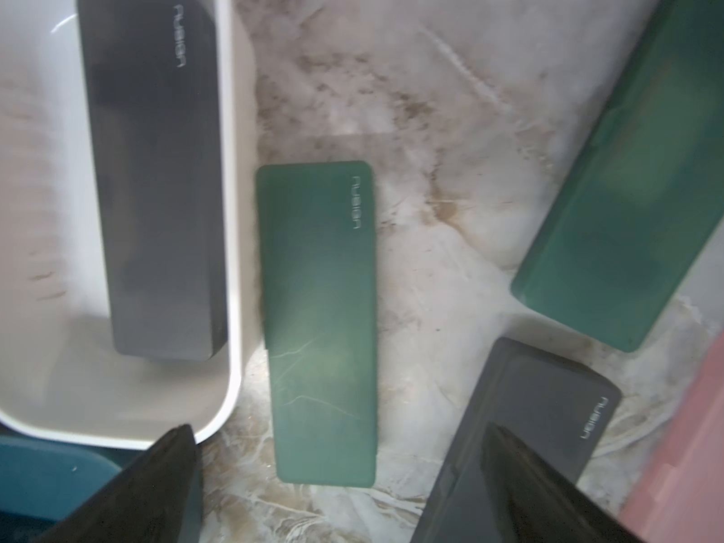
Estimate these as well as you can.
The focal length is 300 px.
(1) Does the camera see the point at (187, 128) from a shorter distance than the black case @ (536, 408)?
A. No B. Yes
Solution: B
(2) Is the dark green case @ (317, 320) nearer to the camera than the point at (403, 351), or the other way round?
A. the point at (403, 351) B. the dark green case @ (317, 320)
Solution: B
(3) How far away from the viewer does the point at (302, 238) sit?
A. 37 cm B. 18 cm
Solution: B
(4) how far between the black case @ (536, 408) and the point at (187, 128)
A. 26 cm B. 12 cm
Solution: A
